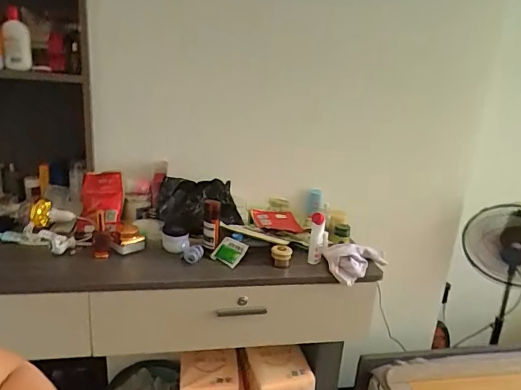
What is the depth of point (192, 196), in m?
1.08
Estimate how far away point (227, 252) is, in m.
1.06
